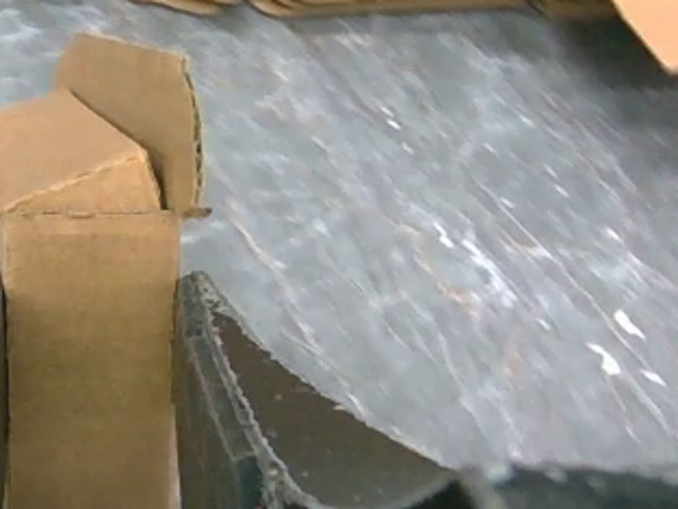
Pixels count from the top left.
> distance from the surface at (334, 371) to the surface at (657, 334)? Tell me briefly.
The Euclidean distance from the surface at (334, 371) to the surface at (657, 334) measures 14.4 centimeters.
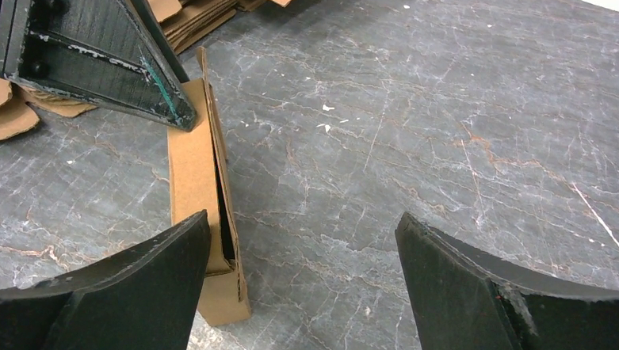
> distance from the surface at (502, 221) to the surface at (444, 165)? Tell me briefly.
The Euclidean distance from the surface at (502, 221) to the surface at (444, 165) measures 6.0 centimeters.
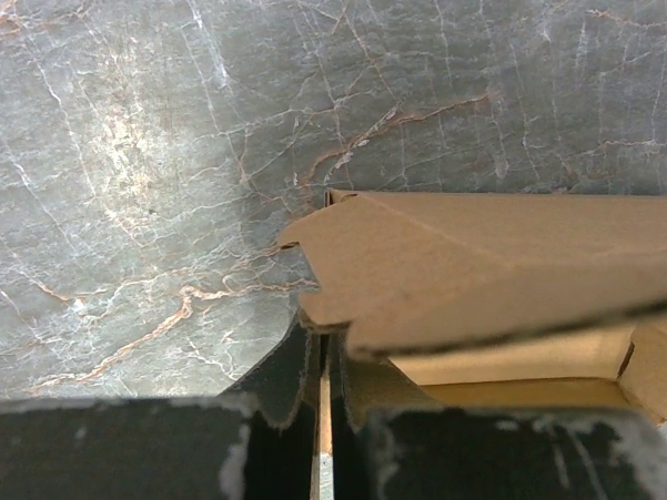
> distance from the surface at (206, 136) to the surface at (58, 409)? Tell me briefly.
The Euclidean distance from the surface at (206, 136) to the surface at (58, 409) measures 11.5 centimeters.
